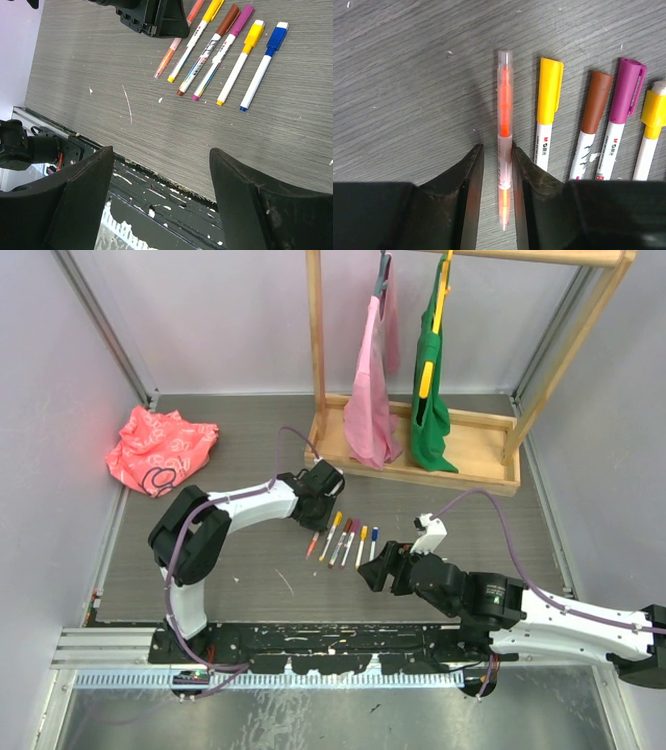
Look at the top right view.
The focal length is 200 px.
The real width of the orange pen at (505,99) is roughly 0.010 m.
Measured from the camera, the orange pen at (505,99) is 0.126 m away.
